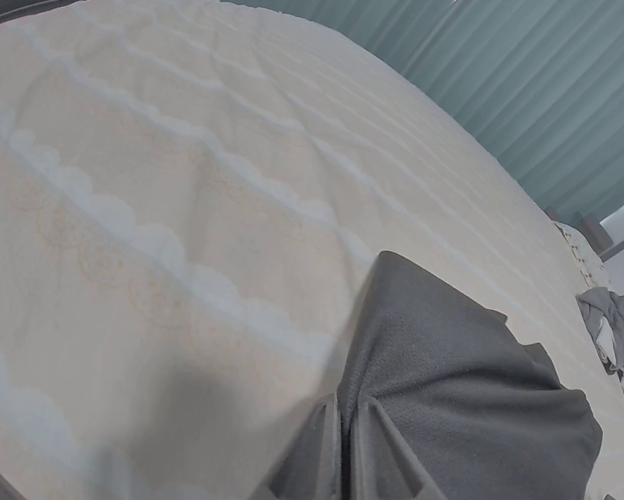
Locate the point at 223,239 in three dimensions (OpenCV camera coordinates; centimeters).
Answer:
(-4.1, -0.5, 11.8)

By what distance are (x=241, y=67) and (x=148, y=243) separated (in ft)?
0.776

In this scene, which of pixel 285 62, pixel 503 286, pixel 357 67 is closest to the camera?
pixel 503 286

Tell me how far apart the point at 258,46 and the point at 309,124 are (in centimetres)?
20.3

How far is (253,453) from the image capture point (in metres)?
0.073

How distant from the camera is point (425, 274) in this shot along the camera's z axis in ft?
0.507

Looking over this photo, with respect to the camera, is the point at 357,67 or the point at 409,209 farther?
the point at 357,67

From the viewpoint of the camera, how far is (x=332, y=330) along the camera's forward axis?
11.8 centimetres

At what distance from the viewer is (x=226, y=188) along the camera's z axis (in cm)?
13.7

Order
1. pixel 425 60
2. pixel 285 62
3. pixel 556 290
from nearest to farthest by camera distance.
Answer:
pixel 285 62 < pixel 556 290 < pixel 425 60

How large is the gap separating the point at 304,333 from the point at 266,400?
0.109 feet

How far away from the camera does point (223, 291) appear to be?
104mm

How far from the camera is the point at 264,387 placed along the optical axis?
3.49 inches

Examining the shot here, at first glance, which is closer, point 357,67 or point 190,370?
point 190,370

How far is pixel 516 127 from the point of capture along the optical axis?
1127 millimetres

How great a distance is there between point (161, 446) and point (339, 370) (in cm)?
7.6

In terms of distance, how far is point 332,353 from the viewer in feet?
0.362

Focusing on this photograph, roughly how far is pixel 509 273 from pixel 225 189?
13.32 inches

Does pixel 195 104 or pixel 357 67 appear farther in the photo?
pixel 357 67

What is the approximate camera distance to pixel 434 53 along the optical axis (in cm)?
109.6

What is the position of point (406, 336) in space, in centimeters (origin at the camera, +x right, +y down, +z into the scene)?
(4.6, 4.2, 11.6)

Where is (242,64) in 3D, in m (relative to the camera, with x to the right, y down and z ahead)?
(-0.080, -0.203, 0.249)

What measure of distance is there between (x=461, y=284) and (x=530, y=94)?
1583 mm
